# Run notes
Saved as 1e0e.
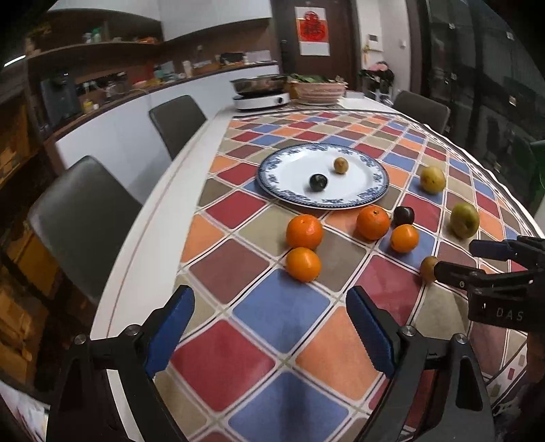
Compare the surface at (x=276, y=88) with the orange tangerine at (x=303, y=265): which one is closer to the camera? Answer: orange tangerine at (x=303, y=265)
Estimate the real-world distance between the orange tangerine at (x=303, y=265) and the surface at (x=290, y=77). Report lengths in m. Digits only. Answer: 0.96
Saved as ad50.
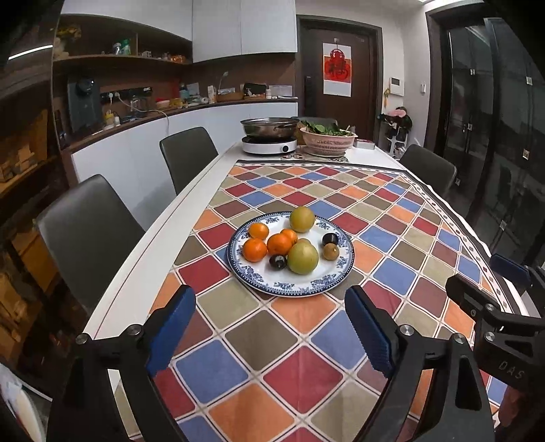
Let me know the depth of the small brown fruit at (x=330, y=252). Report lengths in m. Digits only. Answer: 0.33
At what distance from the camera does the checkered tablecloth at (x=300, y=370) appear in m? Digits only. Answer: 0.20
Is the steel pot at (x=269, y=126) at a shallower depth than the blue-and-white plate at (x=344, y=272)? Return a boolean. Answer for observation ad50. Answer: false
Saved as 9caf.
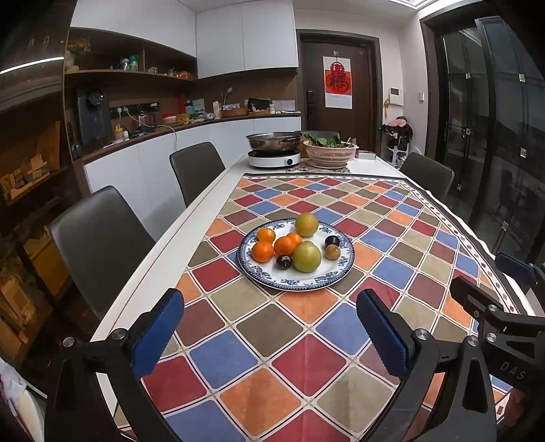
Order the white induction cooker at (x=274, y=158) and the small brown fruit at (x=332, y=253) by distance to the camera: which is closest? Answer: small brown fruit
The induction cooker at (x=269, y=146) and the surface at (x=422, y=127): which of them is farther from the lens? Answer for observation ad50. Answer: surface at (x=422, y=127)
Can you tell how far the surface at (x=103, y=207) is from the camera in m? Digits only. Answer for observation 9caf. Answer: 0.62
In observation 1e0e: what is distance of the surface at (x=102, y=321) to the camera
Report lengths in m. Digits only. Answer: 0.18
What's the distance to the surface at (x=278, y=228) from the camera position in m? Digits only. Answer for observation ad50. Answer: 0.42
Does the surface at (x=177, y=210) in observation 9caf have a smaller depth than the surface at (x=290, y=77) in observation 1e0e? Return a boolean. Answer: false
